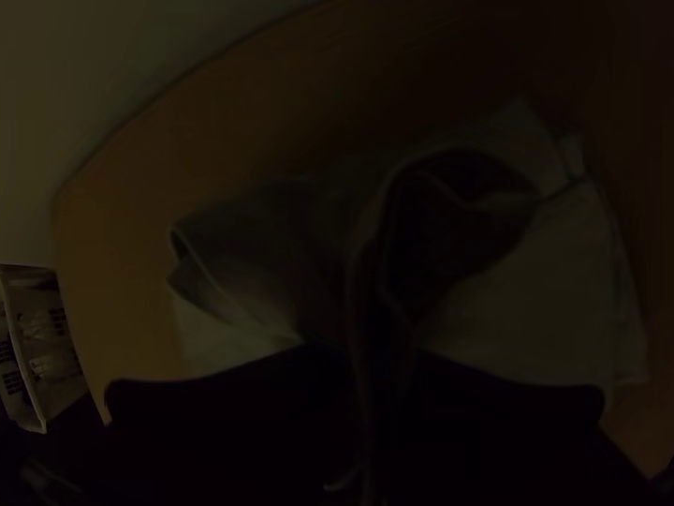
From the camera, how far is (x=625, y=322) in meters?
0.15

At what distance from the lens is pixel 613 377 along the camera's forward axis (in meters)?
0.15

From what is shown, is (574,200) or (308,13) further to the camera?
(308,13)

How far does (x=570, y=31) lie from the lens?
0.599ft

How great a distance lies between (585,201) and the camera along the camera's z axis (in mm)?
159

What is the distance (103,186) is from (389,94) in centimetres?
33.8

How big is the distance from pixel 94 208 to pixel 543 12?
0.53 m

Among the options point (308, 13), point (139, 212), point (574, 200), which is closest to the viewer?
point (574, 200)

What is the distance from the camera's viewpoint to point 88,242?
1.050 feet

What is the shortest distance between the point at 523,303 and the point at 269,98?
0.821 ft

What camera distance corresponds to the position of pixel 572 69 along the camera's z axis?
0.19 meters

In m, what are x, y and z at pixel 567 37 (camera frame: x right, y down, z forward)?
(0.203, -0.197, 0.184)

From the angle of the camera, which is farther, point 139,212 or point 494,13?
point 139,212

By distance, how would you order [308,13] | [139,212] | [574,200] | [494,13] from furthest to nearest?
[139,212]
[308,13]
[494,13]
[574,200]

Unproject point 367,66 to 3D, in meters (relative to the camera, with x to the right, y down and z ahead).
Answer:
(0.023, -0.151, 0.232)

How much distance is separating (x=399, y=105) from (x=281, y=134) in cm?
9.7

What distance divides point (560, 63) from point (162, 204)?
38.7 cm

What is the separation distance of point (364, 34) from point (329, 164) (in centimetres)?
12.5

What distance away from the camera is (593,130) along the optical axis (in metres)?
0.18

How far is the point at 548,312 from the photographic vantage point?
163 mm

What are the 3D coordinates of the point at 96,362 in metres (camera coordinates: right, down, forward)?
(-0.321, 0.142, 0.323)

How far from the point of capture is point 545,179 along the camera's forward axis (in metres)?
0.17

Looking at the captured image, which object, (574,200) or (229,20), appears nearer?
(574,200)
